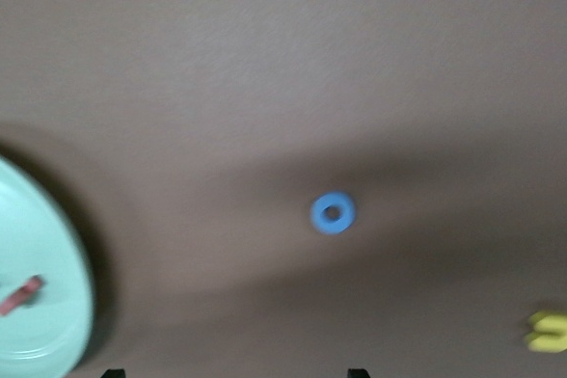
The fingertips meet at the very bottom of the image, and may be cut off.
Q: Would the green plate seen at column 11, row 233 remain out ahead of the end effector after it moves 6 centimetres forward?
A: Yes
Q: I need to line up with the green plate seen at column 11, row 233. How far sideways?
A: Best guess: 16.7 centimetres to the left.
